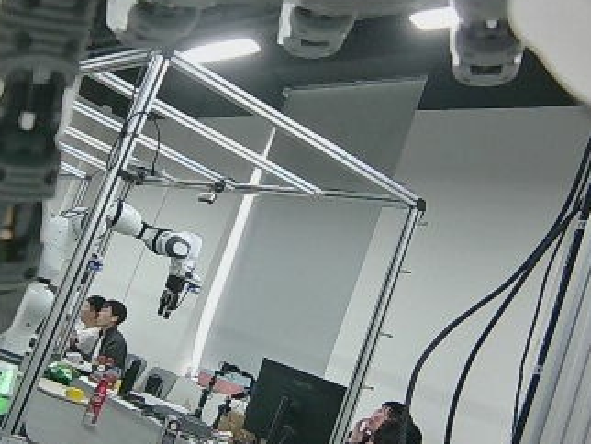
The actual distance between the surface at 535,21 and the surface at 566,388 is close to 75.0 cm.
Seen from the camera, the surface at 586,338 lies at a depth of 80.9 cm.
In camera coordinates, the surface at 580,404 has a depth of 79.1 cm.
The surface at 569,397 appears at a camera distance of 78.7 cm.
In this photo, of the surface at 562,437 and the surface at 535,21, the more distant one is the surface at 562,437.
